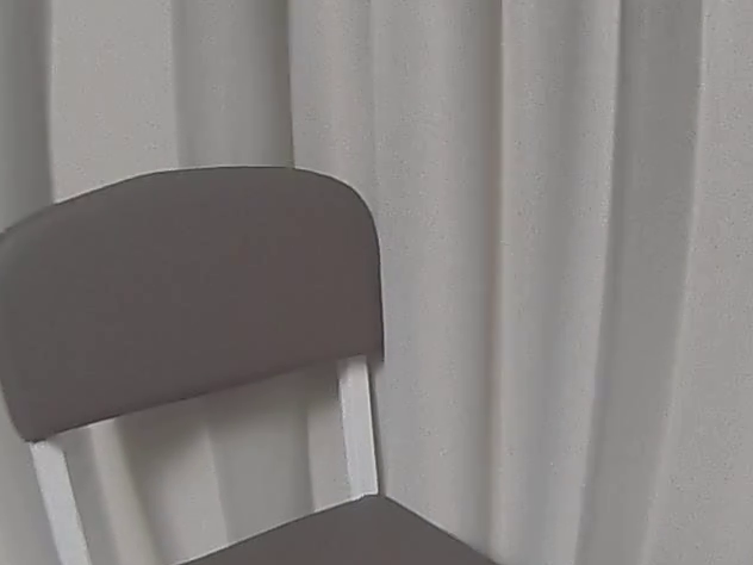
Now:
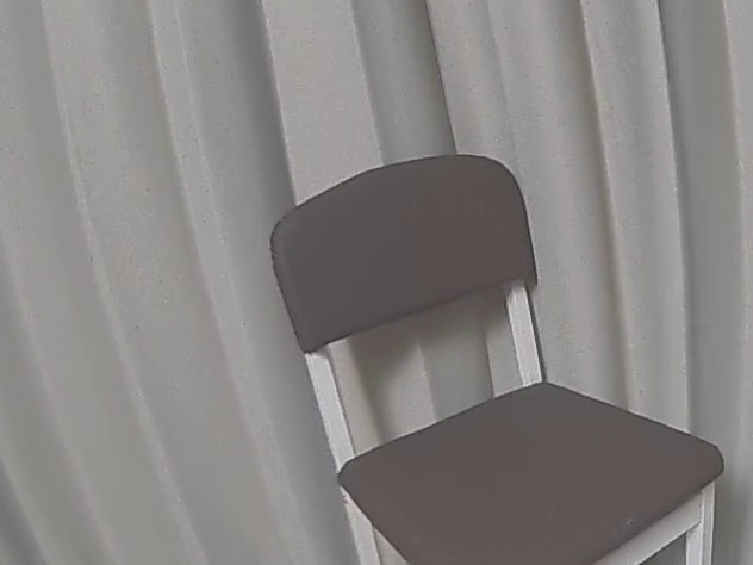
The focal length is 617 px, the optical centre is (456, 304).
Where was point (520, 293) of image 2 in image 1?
[359, 372]
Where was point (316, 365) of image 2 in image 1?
[44, 458]
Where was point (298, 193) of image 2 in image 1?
[61, 192]
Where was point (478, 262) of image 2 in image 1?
[306, 331]
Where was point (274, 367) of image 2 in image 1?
[1, 441]
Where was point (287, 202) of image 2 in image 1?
[43, 202]
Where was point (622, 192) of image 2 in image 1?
[526, 255]
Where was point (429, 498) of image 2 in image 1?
out of view
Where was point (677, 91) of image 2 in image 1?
[630, 121]
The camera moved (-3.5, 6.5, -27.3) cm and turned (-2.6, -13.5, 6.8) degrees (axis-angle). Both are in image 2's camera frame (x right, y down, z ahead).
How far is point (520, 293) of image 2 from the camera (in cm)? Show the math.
In image 1: (359, 372)
Lens distortion: small
With the camera's turn undone = (359, 372) rotated by (2.6, 13.5, -6.8) degrees = (512, 346)
Shift in y = 346 - 293 = 53 px
Pixels from centre = 346 - 304 = 42 px
Depth = (focal length · move down - pixels from centre · move ahead) / shift = (617 · 6.5 - 42 · (-27.3)) / 53 = (4010.5 - (-1146.6)) / 53 = 5157.1 / 53 = 97.3 cm
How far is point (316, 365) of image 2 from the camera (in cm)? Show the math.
In image 1: (44, 458)
Lens distortion: too large to triangulate
Estimated depth ≈ 82.6 cm
